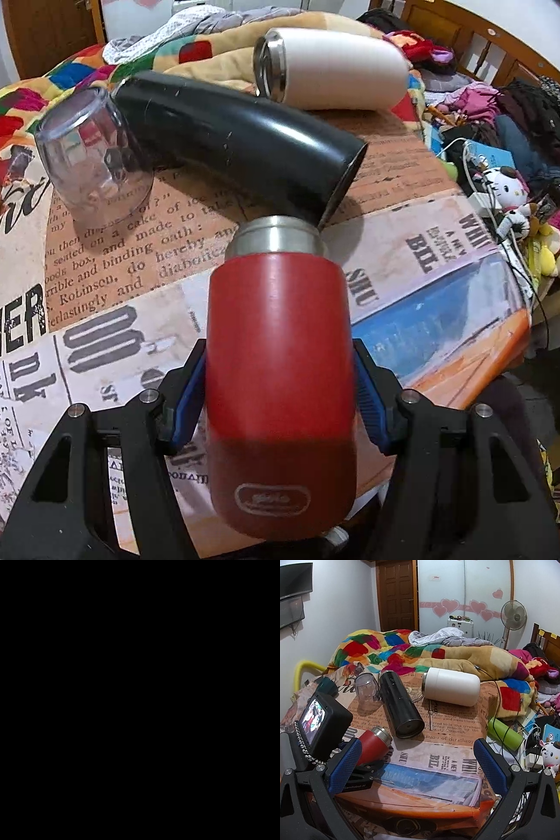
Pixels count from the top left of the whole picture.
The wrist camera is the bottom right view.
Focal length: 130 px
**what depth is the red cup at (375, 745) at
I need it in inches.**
8.4 inches

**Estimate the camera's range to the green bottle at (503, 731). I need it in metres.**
0.415 metres

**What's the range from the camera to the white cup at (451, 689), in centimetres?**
30.3 centimetres

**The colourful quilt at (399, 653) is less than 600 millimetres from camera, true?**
No

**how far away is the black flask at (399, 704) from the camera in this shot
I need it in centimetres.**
27.5 centimetres

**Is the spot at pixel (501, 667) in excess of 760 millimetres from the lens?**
No

